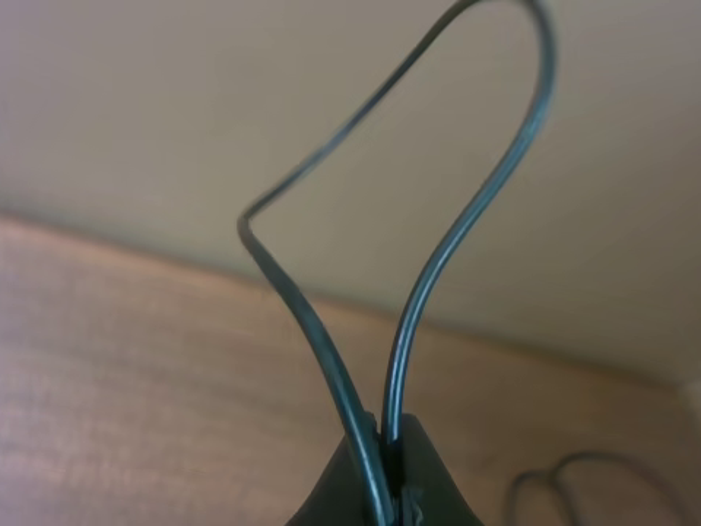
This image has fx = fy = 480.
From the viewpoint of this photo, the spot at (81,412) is 33 cm away.
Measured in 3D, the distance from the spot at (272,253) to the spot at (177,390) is 13 cm.
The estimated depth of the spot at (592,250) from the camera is 38 cm.
